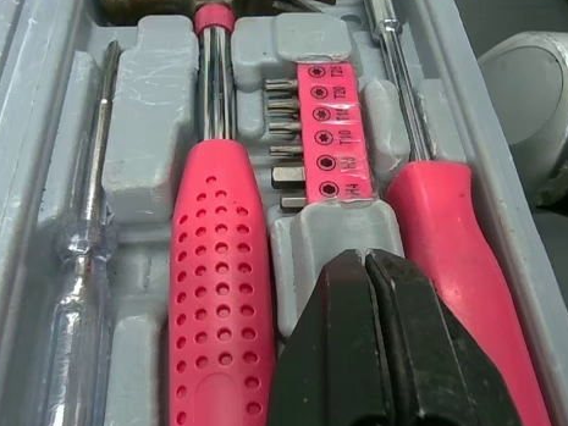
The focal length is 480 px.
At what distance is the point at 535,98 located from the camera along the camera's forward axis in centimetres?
23.6

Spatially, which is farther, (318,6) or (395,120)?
(318,6)

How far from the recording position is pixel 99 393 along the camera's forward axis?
96 mm

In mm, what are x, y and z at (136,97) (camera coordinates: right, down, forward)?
(-37, -29, 124)

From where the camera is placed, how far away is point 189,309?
9.7 cm

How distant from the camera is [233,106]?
5.11 inches

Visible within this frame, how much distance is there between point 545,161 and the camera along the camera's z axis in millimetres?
233

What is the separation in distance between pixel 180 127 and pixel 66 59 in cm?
3.7

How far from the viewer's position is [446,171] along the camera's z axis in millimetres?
112

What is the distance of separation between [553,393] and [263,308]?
0.059m

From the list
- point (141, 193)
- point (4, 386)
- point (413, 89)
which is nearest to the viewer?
point (4, 386)

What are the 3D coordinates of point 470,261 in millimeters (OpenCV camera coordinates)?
(40, 10, 99)

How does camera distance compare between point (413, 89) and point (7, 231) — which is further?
point (413, 89)

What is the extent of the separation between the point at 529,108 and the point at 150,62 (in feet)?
0.638

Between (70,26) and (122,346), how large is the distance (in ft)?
0.294

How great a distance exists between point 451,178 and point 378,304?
4.8 cm

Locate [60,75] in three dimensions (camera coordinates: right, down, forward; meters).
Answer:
(-0.056, -0.035, 0.126)

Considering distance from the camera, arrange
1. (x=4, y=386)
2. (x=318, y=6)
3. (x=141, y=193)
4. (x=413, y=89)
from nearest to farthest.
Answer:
(x=4, y=386) < (x=141, y=193) < (x=413, y=89) < (x=318, y=6)

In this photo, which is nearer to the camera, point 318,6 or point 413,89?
point 413,89

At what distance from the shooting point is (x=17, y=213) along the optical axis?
10.6 centimetres

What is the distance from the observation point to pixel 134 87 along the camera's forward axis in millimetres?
126

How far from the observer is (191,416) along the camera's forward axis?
0.088 m

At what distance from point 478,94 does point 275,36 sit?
0.058m
